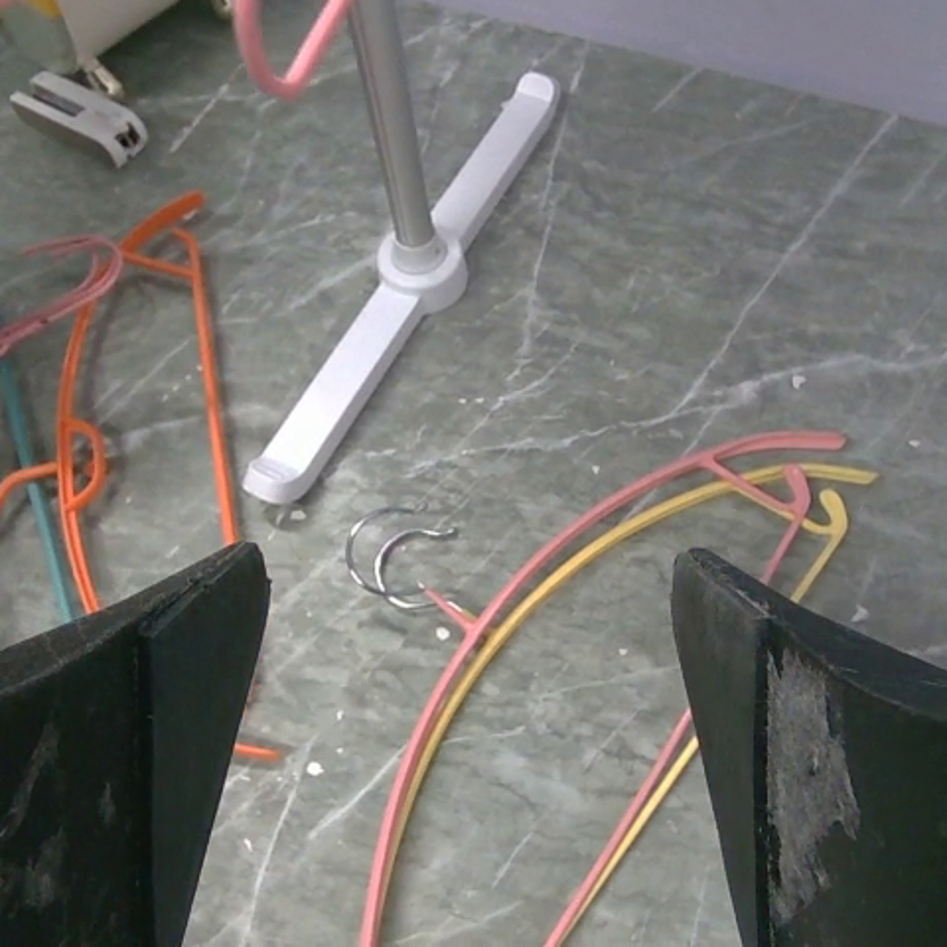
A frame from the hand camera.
I'm curious how long the small white clip at <64, 109> is. In millimetres, please. A rough figure will do. Return JSON.
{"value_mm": 98}
gripper aperture needed for the small white clip at <64, 109>? In millimetres, please. A rough figure will do. Return JSON.
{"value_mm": 42}
